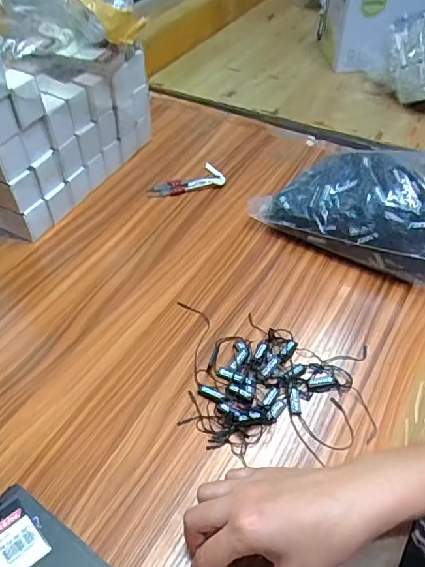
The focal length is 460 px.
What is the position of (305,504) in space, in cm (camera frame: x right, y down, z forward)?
(6.0, 14.1, 28.9)

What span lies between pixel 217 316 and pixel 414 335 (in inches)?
8.17

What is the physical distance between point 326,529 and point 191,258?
356 millimetres

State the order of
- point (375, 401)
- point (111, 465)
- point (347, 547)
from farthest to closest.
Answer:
point (375, 401)
point (111, 465)
point (347, 547)

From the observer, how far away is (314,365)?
0.461 metres

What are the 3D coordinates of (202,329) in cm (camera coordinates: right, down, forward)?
(-1.1, 4.9, 49.3)

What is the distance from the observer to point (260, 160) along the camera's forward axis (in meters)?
0.702

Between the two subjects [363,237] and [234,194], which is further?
[234,194]

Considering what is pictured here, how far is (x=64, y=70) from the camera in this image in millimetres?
589

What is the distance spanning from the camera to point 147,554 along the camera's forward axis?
34.0cm

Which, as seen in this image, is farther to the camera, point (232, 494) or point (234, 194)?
point (234, 194)

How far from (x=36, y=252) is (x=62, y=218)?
68 mm

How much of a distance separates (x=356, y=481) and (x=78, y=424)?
24.9 cm

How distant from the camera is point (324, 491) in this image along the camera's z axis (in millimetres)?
295

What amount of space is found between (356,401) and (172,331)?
19.5cm

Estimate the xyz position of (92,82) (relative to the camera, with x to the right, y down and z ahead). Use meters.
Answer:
(-0.148, -0.246, 0.584)

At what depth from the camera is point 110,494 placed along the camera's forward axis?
370 millimetres

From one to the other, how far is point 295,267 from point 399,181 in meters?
0.143

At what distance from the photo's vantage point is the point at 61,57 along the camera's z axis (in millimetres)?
594

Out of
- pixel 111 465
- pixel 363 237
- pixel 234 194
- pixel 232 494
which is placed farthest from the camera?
pixel 234 194

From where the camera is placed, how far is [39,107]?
527 millimetres

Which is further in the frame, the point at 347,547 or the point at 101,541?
the point at 101,541

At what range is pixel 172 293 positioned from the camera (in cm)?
52.7
